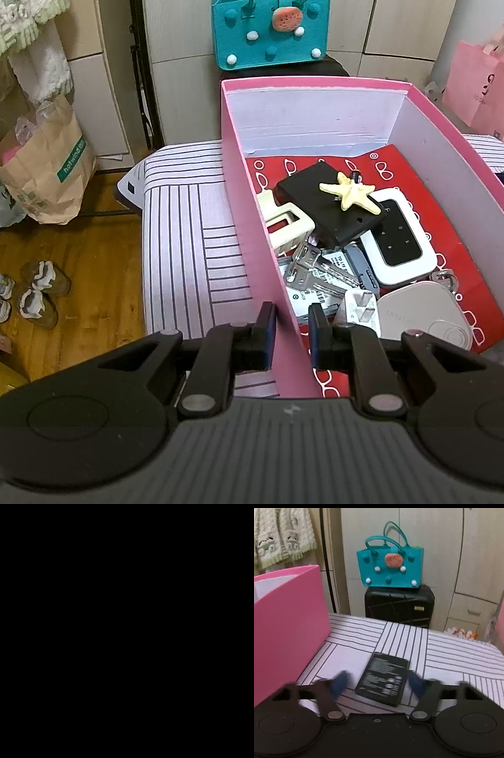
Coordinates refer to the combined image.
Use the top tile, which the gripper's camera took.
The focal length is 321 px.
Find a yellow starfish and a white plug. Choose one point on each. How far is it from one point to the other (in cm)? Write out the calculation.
Yellow starfish: at (352, 192), depth ≈ 27.4 cm
White plug: at (361, 310), depth ≈ 21.1 cm
Difference across the image ≈ 8.9 cm
Depth difference = 27.4 - 21.1 = 6.3 cm
Straight-line distance = √(difference across the image² + depth difference²) = √(8.9² + 6.3²) = 10.9 cm
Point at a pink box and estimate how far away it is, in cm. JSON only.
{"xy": [474, 160], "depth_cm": 25.3}
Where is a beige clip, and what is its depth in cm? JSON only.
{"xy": [286, 224], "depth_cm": 27.6}
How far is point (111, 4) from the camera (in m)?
0.724
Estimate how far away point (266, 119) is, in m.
0.306
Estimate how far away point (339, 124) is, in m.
0.334
